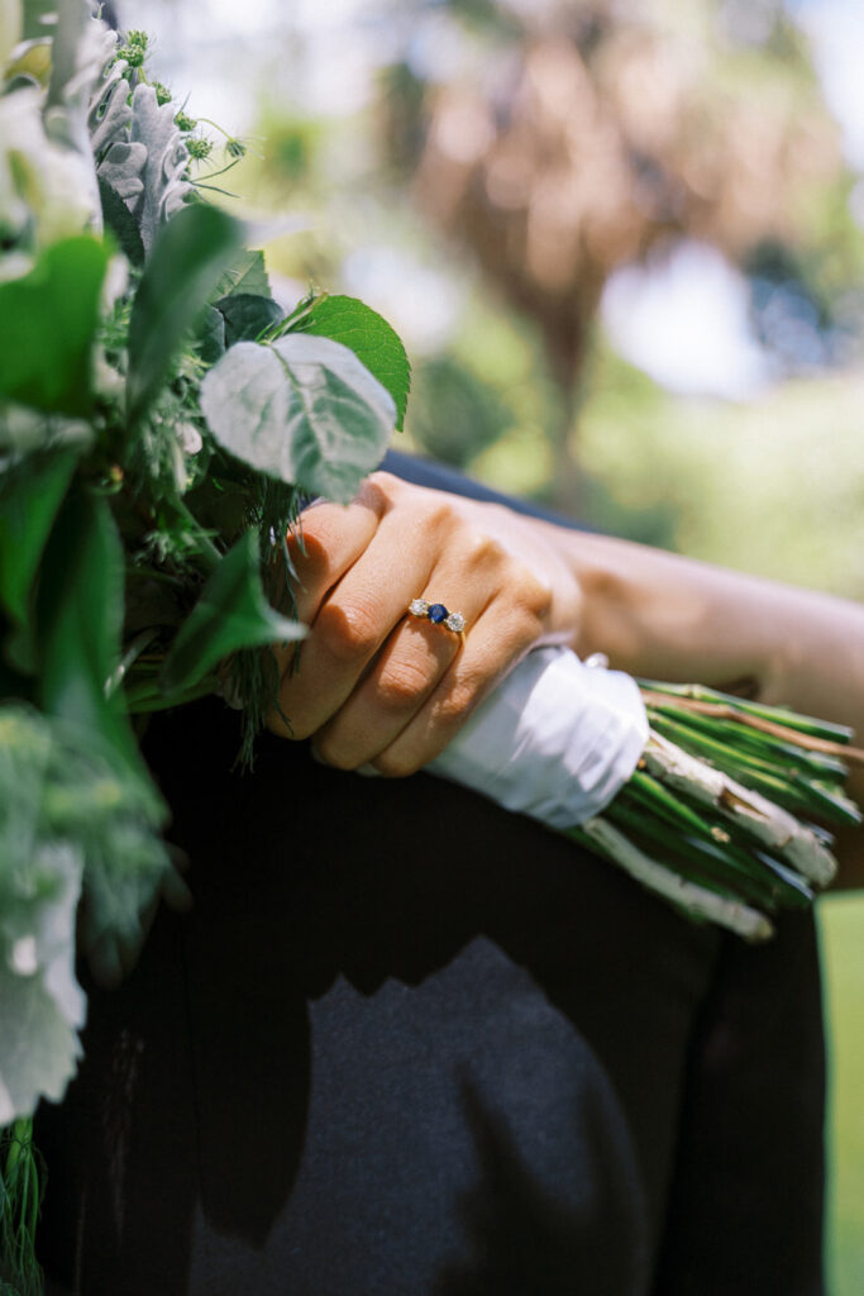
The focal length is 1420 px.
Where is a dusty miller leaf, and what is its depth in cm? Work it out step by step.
Position in the image: (300, 411)
Edge pixels: (206, 375), (385, 447)
Apparent size = sqrt((385 - 206)**2 + (447 - 375)**2) = 193 px
True size ~ 4.9 cm
Distance from the camera = focal length * true size / apparent size = 1420 * 4.9 / 193 = 36.1 cm
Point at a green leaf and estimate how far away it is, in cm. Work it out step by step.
Position in the image: (84, 619)
Edge pixels: (75, 482), (135, 770)
Apparent size = sqrt((135 - 75)**2 + (770 - 482)**2) = 294 px
True size ~ 6.7 cm
Distance from the camera = focal length * true size / apparent size = 1420 * 6.7 / 294 = 32.4 cm
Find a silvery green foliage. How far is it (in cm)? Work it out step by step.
Position in the image: (157, 162)
Edge pixels: (149, 249), (151, 86)
Apparent size = sqrt((151 - 149)**2 + (249 - 86)**2) = 163 px
True size ~ 4.6 cm
Distance from the camera = focal length * true size / apparent size = 1420 * 4.6 / 163 = 40.1 cm
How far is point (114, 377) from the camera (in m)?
0.344
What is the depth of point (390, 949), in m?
0.509
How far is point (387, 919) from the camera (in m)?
0.510
